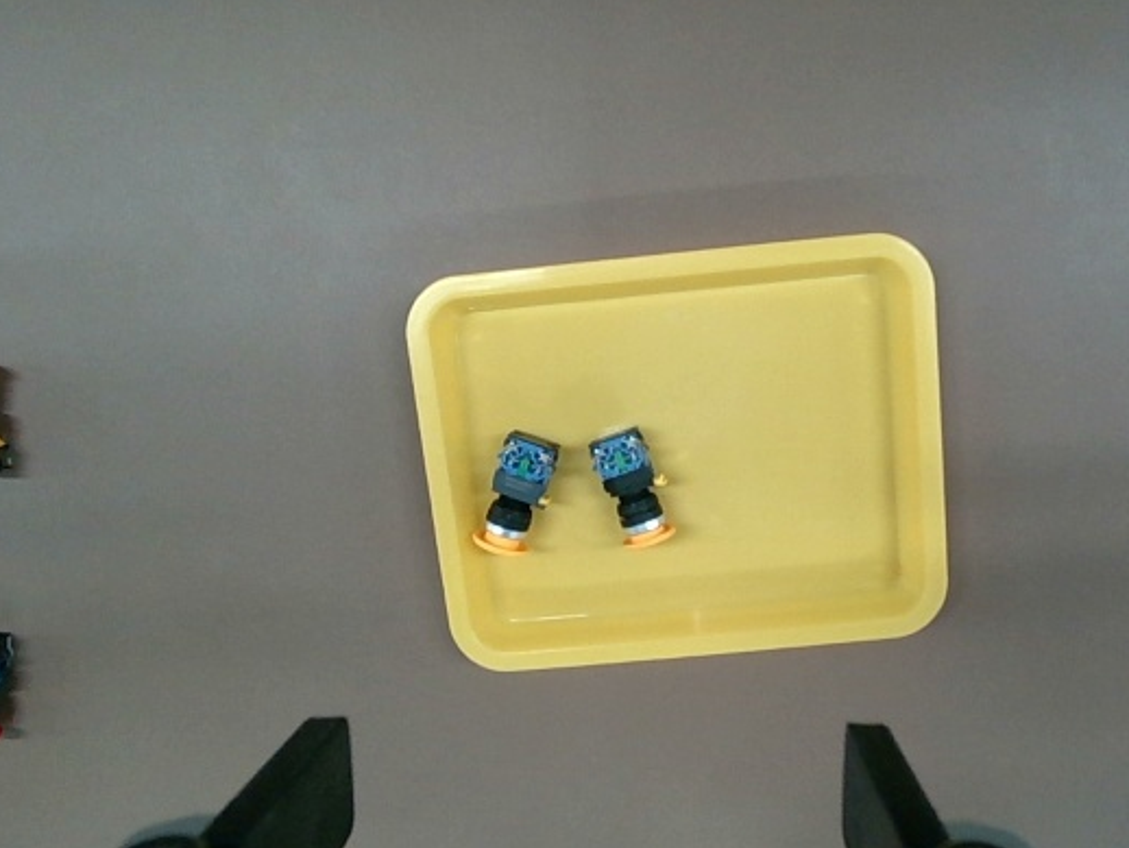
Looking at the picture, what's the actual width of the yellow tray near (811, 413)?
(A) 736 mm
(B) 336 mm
(B) 336 mm
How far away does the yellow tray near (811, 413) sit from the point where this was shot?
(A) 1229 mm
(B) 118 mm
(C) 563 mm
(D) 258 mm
(C) 563 mm
